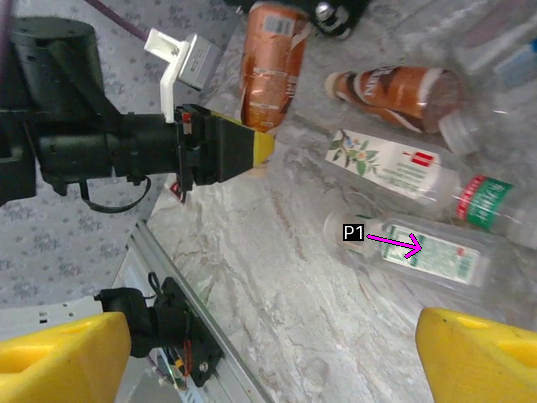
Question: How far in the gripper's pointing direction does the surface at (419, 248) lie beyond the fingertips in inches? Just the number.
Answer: 6.1

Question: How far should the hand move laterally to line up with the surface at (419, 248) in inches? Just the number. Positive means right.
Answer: +4.8

